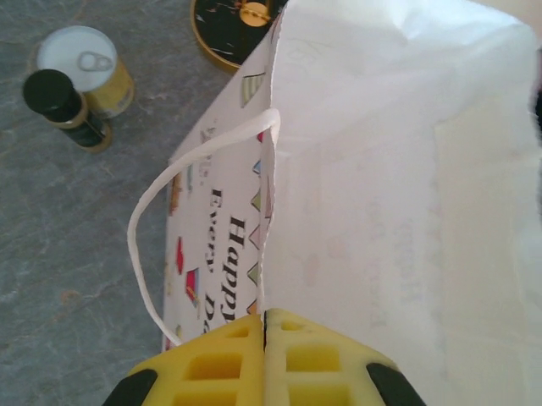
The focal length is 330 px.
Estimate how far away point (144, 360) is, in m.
0.34
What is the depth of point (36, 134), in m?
0.38
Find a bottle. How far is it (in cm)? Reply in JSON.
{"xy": [49, 93], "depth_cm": 28.0}
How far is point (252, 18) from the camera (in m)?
0.41
